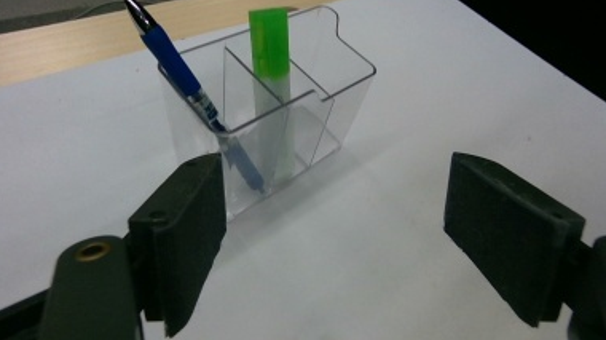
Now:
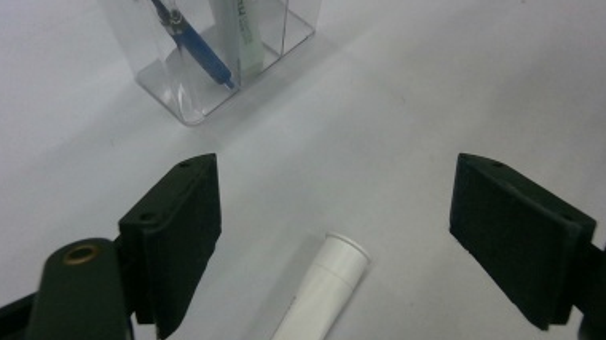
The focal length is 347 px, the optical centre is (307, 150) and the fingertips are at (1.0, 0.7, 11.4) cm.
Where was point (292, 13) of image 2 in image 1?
[327, 130]
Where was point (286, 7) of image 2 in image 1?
[324, 125]
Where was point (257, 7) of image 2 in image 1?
[296, 119]
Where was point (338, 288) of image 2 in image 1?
out of view
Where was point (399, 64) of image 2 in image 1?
[413, 187]
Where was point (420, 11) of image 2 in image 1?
[436, 138]
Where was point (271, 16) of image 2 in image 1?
[306, 127]
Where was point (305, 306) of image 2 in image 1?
out of view
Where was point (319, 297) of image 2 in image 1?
out of view
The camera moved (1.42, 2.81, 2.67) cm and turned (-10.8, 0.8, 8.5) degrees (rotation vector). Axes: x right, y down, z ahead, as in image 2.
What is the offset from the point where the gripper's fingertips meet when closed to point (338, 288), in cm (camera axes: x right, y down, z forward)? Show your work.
In image 1: out of view, so can't triangulate
Estimated depth ≈ 16.1 cm
Right of the camera = (x − centre x) × depth ÷ focal length = (338 − 307) × 16.1 ÷ 347 = 1.4 cm
Down from the camera = (y − centre y) × depth ÷ focal length = (288 − 150) × 16.1 ÷ 347 = 6.4 cm
From the fingertips = (right, down, depth) − fingertips = (1.4, 6.4, 16.1) − (1.0, 0.7, 11.4) = (0.4, 5.7, 4.7) cm
Between the fingers? no
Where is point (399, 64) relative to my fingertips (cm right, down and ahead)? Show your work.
In image 1: (413, 187)
Lens distortion: small
Without the rotation = (413, 187) rotated by (10.8, -0.8, -8.5) degrees = (407, 106)
Disparity in y = 106 − 64 = 42 px
Pixels from centre = 106 − 150 = -44 px
Depth = (focal length × move down − pixels from centre × move ahead) ÷ disparity = (347 × 2.81 − (-44) × 2.67) ÷ 42 = (975.07 − (-117.48)) ÷ 42 = 1092.55 ÷ 42 = 26.0 cm
Right of the camera = (x − centre x) × depth ÷ focal length = (399 − 307) × 26.0 ÷ 347 = 6.9 cm
Down from the camera = (y − centre y) × depth ÷ focal length = (64 − 150) × 26.0 ÷ 347 = -6.4 cm
From the fingertips = (right, down, depth) − fingertips = (6.9, -6.4, 26.0) − (1.0, 0.7, 11.4) = (5.9, -7.1, 14.6) cm
Between the fingers? no
